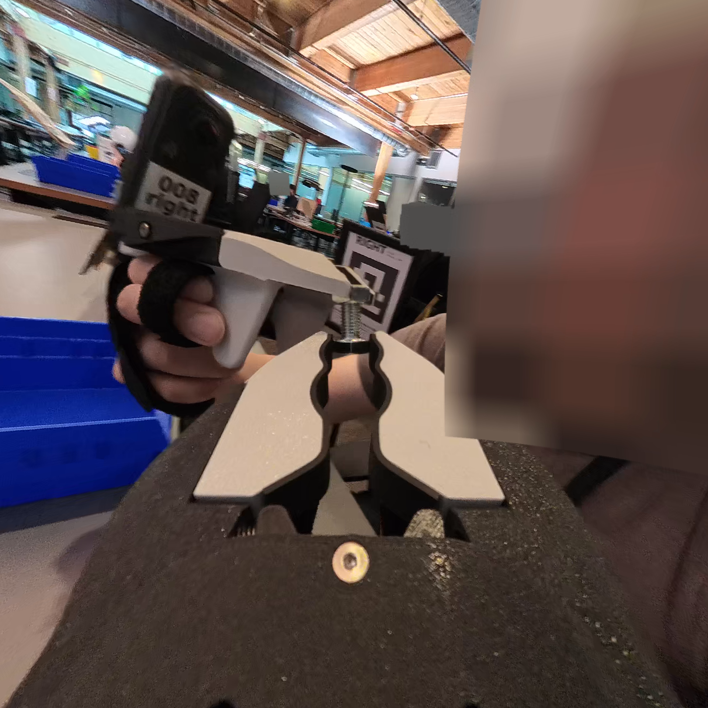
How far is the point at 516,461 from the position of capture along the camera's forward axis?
0.236 ft

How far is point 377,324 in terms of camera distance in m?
0.82

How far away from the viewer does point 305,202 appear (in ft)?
15.48

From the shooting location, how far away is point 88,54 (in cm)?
469.7

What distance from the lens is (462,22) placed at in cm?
231.0

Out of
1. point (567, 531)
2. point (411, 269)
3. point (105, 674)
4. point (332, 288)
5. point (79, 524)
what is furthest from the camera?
point (411, 269)

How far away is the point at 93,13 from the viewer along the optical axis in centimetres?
383.3

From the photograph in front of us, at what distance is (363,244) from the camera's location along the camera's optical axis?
771 millimetres

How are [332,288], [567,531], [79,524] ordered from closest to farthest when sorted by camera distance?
[567,531] → [332,288] → [79,524]

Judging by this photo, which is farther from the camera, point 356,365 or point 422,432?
point 356,365

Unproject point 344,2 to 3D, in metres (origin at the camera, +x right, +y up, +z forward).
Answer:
(-0.111, 4.311, 3.642)

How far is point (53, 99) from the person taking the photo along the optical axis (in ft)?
15.31

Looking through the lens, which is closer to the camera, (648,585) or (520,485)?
(520,485)

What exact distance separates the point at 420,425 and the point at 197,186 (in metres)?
0.21

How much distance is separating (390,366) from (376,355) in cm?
1.3

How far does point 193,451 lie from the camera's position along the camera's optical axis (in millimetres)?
72

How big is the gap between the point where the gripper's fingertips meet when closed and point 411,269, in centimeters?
61.6

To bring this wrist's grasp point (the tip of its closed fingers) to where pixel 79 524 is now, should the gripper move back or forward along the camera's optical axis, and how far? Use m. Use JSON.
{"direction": "forward", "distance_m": 0.135}

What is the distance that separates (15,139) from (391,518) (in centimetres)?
721.2

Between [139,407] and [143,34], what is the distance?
20.698 ft

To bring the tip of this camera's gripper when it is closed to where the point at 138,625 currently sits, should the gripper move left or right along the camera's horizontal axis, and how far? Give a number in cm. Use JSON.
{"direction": "left", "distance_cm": 3.0}

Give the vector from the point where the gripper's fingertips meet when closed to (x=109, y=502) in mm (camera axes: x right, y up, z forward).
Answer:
(-250, -161, 160)

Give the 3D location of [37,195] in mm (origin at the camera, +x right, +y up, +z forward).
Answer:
(-1437, 720, 1347)

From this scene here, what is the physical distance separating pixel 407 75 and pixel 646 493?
5.87 meters

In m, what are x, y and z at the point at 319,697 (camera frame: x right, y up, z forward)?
(-0.004, -0.043, 0.037)

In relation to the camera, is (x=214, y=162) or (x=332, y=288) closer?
(x=332, y=288)

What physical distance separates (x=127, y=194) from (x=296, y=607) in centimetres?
22.6
